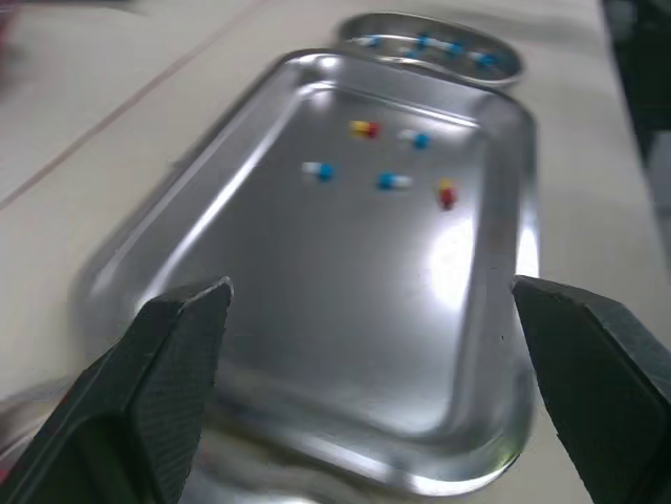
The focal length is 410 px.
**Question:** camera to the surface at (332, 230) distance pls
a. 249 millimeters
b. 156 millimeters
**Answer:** a

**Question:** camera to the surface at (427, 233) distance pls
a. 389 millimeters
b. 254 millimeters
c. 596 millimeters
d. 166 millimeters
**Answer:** b

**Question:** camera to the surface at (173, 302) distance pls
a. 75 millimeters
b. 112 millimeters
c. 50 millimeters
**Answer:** a

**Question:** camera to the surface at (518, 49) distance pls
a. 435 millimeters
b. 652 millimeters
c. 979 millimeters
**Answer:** a

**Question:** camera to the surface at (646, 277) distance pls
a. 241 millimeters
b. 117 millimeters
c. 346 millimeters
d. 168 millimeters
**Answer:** a

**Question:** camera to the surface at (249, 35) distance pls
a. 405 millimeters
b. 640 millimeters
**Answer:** a

